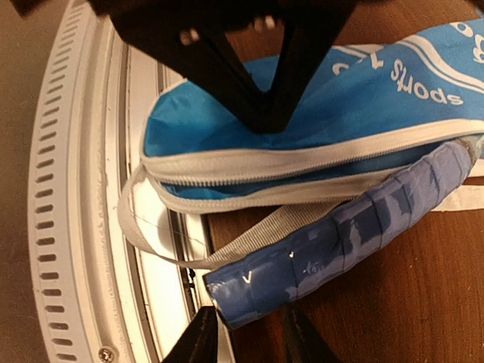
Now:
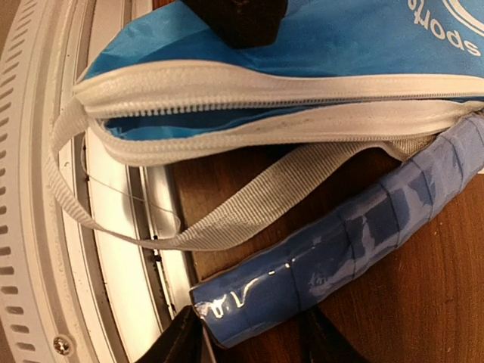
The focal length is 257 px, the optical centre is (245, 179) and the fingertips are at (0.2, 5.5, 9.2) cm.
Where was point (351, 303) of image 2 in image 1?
[341, 320]
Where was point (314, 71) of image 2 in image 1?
[315, 142]
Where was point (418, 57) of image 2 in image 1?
[402, 116]
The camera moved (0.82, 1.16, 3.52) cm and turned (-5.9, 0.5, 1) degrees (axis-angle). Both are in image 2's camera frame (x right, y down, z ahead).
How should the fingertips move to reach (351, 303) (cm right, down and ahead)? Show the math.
Match in image 1: (341, 320)
Lens distortion: too large to triangulate
Estimated depth ≈ 9.7 cm
Right of the camera ≈ 4.6 cm
Down from the camera ≈ 5.4 cm
From the fingertips = (right, down, depth) - fingertips = (4.6, 5.4, 9.7) - (0.2, 5.5, 9.2) = (4.4, -0.1, 0.5) cm
Between the fingers? maybe
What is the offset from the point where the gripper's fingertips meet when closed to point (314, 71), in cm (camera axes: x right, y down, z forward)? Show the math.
Match in image 1: (315, 142)
Lens distortion: too large to triangulate
Estimated depth ≈ 8.4 cm
Right of the camera ≈ 2.5 cm
Down from the camera ≈ -3.9 cm
From the fingertips = (right, down, depth) - fingertips = (2.5, -3.9, 8.4) - (0.2, 5.5, 9.2) = (2.3, -9.4, -0.8) cm
Between the fingers? no
